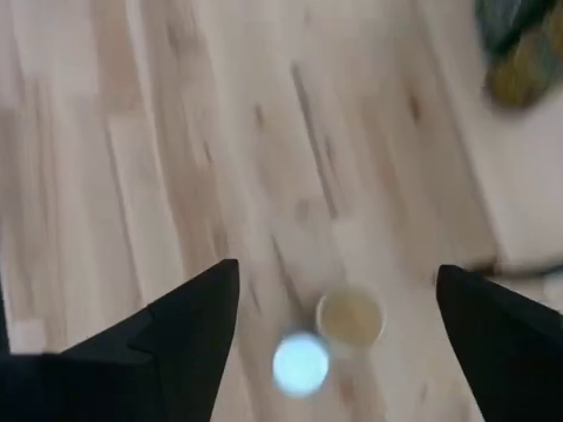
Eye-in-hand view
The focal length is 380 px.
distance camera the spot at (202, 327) 7.7 cm
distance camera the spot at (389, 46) 47.0 cm
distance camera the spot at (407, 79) 46.2 cm
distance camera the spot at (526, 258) 27.6 cm
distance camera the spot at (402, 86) 46.0 cm
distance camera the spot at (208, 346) 8.2 cm
